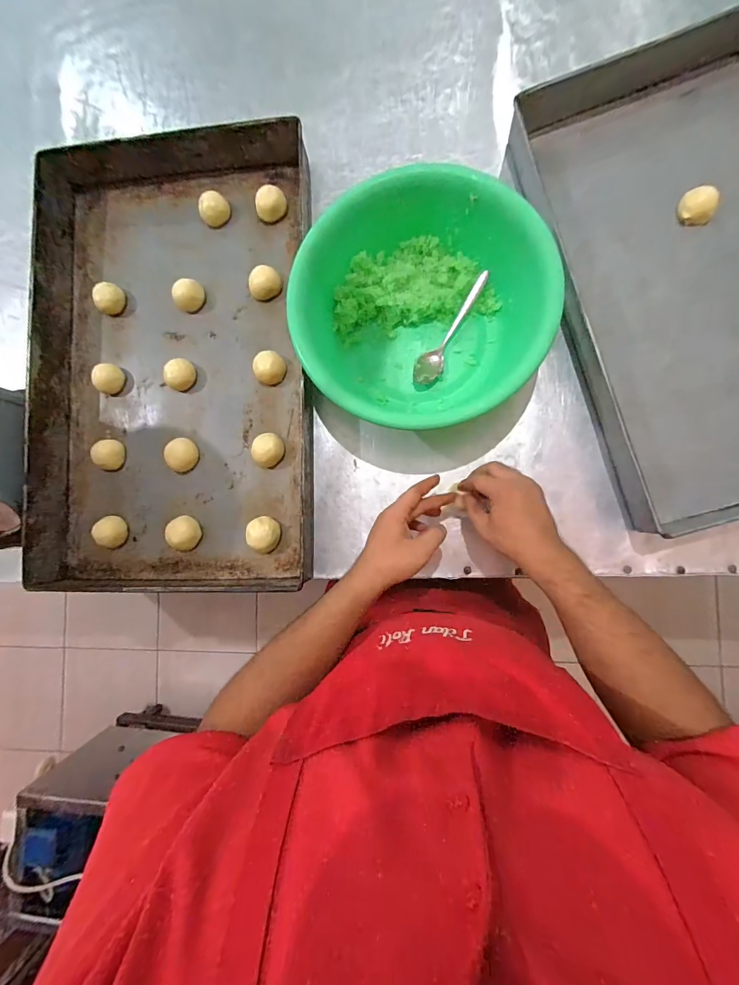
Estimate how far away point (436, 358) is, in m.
0.526
